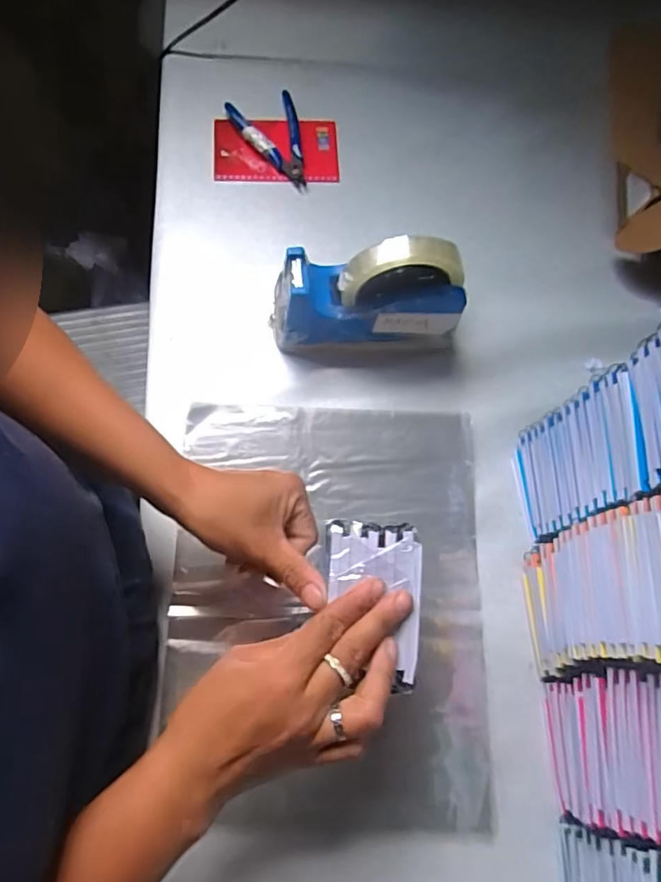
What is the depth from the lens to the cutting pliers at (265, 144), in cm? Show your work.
Edge pixels: (283, 91), (302, 192)
Physical size across the view ≈ 10.8 cm
Apparent size = √((302 - 283)² + (192 - 91)²) = 103 px
Focal length ≈ 550 px
Depth = focal length × physical size / apparent size = 550 × 10.8 / 103 = 57.7 cm
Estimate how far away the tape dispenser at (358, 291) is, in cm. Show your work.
Edge pixels: (273, 305), (465, 289)
Physical size across the view ≈ 16.5 cm
Apparent size = √((465 - 273)² + (305 - 289)²) = 193 px
Depth = focal length × physical size / apparent size = 550 × 16.5 / 193 = 47.0 cm
